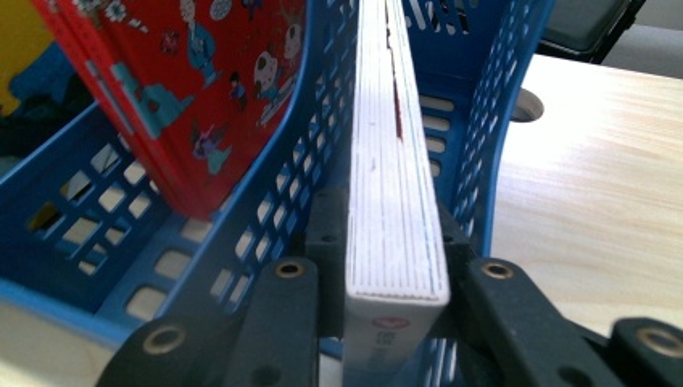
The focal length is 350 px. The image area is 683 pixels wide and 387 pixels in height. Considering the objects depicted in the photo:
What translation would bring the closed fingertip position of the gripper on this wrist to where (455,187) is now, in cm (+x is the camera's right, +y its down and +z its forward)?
(6.3, -1.0, 10.9)

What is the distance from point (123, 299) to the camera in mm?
187

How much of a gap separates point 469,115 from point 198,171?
19.4 cm

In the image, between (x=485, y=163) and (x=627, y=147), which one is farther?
(x=627, y=147)

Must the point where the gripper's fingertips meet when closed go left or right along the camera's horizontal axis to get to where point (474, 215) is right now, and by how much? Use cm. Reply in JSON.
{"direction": "right", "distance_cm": 3.9}

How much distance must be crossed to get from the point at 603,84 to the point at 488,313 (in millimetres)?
343

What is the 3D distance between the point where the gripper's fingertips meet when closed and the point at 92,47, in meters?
0.116

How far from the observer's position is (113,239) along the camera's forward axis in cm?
20.1

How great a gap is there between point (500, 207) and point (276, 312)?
0.664 ft

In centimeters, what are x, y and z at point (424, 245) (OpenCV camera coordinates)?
(1.7, 1.1, 7.0)

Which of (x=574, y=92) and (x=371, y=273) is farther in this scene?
(x=574, y=92)

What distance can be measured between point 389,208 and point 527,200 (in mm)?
192

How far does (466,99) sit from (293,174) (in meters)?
0.180

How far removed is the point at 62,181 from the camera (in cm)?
14.7

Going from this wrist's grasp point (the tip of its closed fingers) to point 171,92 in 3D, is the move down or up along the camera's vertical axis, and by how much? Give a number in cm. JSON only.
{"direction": "up", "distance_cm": 5.2}

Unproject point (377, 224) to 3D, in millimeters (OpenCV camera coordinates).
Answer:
(8, 7, 72)

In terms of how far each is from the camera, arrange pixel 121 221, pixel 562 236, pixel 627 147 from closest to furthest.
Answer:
pixel 121 221
pixel 562 236
pixel 627 147

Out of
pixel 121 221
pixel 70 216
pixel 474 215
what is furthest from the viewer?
pixel 121 221

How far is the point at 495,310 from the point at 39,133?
24.7 centimetres

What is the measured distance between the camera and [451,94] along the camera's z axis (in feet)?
0.941

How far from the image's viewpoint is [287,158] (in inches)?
6.08

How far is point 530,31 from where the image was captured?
0.129m

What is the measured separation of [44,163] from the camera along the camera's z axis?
13.8cm

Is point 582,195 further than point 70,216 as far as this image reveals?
Yes

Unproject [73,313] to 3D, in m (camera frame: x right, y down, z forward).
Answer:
(-0.075, 0.034, 0.097)

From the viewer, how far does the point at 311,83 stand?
155mm

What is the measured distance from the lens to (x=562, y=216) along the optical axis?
223 mm
